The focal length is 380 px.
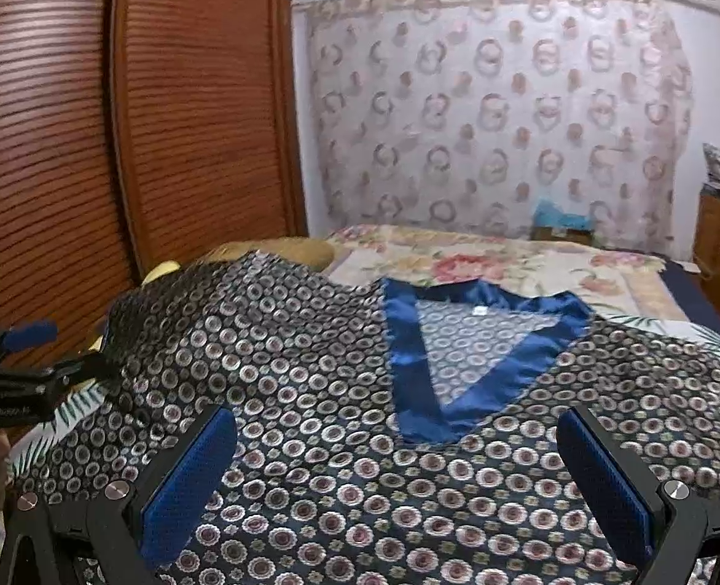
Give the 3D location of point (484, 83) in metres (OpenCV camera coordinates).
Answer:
(0.637, -1.123, 1.735)

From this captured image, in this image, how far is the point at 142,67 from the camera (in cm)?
72.2

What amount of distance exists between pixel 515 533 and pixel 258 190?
4.135ft

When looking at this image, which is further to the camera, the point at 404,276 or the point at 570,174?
the point at 570,174

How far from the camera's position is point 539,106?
1663mm

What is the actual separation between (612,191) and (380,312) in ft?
6.192

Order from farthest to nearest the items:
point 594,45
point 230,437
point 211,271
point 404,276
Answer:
point 594,45
point 404,276
point 211,271
point 230,437

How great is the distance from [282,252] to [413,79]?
6.023 ft

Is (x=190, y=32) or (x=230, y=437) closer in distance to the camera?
(x=230, y=437)

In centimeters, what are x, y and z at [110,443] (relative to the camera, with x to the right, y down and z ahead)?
(-21.2, 12.2, 25.0)

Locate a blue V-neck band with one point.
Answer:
[480,373]

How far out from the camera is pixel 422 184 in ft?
6.838

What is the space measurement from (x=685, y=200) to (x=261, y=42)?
7.219 ft

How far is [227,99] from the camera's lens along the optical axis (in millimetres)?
1034

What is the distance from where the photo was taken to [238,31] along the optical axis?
0.985 metres

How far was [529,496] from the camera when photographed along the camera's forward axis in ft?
0.599

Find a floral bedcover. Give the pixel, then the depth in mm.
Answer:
[492,263], 1168 mm

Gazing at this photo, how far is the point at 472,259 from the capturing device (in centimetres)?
122.1

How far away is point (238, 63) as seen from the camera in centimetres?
103.4
